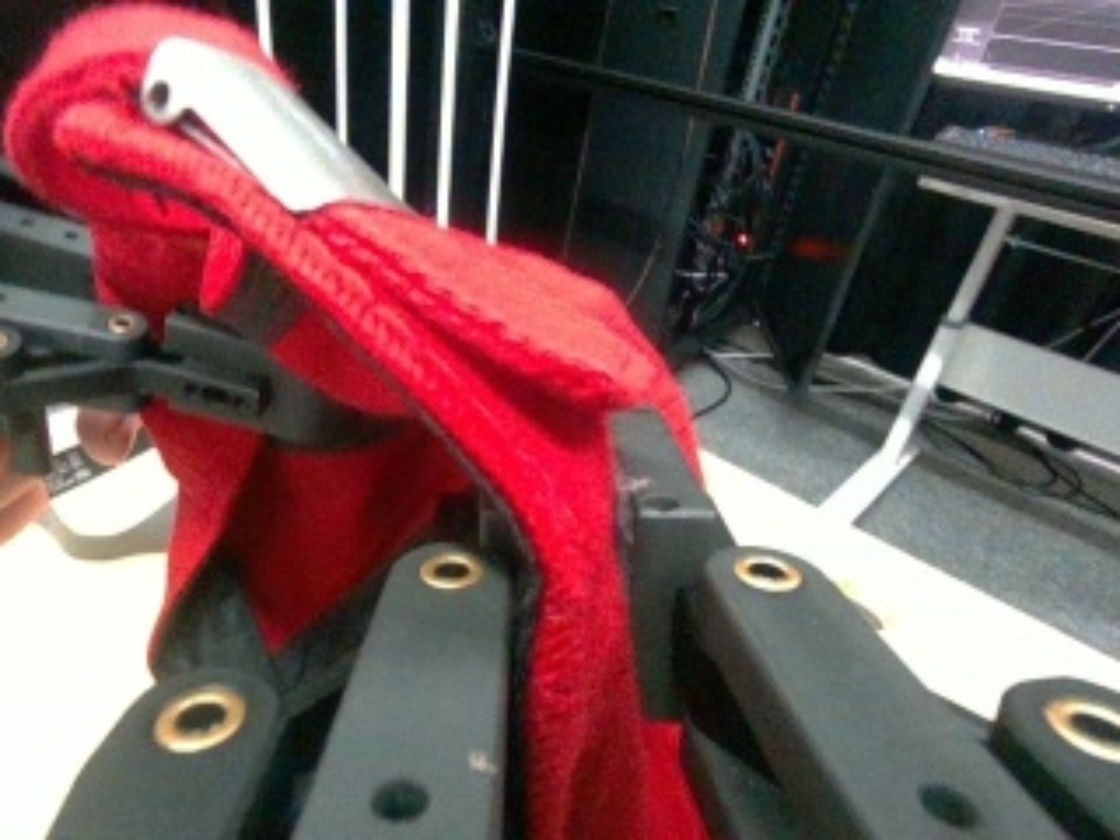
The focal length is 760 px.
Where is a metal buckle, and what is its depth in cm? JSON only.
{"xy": [281, 131], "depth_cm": 7.8}
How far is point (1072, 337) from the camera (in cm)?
173.5
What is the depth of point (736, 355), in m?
2.21
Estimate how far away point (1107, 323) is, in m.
1.66
